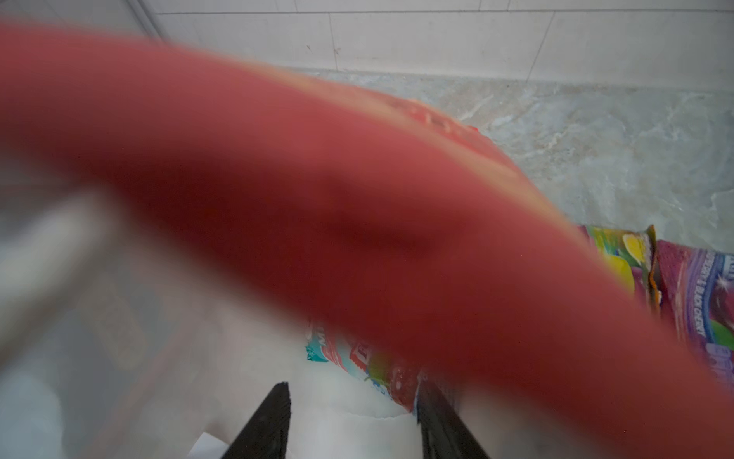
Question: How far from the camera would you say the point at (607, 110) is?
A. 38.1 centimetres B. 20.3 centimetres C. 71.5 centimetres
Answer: A

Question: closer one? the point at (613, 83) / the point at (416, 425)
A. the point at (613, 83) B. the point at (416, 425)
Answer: B

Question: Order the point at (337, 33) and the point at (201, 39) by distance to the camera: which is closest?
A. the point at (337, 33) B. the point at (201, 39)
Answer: A

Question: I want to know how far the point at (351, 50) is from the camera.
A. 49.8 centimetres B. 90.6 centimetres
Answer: A

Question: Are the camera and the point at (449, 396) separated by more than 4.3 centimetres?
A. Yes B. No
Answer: A

